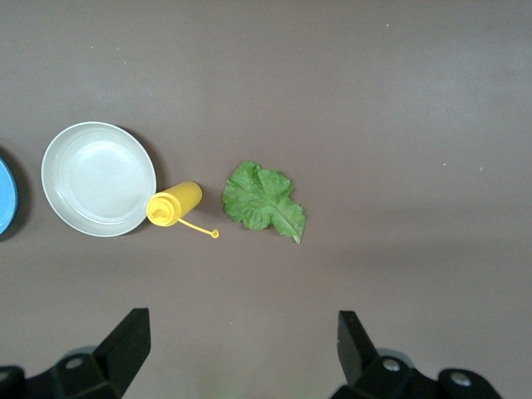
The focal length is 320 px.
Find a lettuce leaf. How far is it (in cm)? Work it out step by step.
Location: (255, 197)
Edge pixels: (225, 188), (302, 209)
Size in the image = sqrt((302 - 225)**2 + (209 - 188)**2) = 80 px
Physical size ~ 14.0 cm
Distance from the camera = focal length * physical size / size in the image = 320 * 14.0 / 80 = 56.0 cm
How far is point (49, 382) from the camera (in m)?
0.098
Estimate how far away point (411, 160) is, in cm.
55.5
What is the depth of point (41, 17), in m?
0.520
